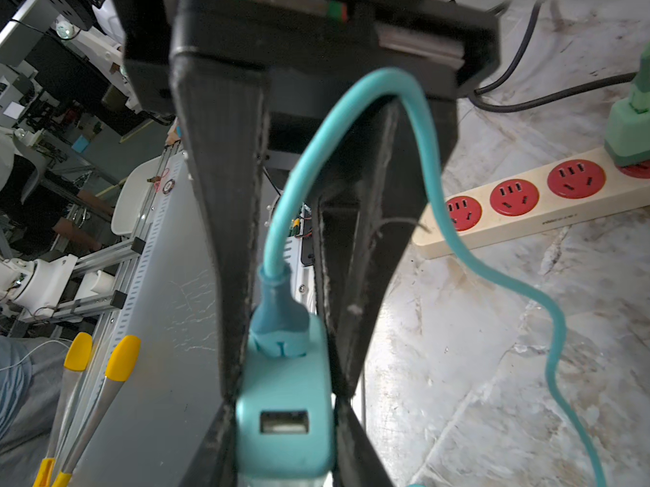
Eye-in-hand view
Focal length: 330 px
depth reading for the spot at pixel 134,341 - 504 mm
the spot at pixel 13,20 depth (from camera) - 558 mm
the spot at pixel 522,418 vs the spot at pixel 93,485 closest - the spot at pixel 522,418
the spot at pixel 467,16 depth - 90 mm
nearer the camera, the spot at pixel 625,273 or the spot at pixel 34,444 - the spot at pixel 625,273
